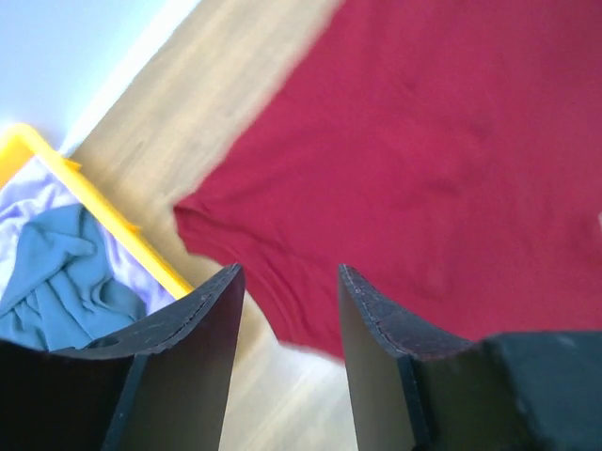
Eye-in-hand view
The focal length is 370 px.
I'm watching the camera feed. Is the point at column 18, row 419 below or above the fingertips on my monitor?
In the picture, the point at column 18, row 419 is below the fingertips.
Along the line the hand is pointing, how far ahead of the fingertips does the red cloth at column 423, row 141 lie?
About 221 mm, forward only.
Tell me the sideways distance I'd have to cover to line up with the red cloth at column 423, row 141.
I'd say 128 mm right.
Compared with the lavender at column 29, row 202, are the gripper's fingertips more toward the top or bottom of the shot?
The gripper's fingertips are nearer the bottom of the shot than the lavender at column 29, row 202.
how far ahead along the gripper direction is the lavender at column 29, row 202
I'd say 229 mm.
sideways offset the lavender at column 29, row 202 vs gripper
For the lavender at column 29, row 202: 331 mm left.
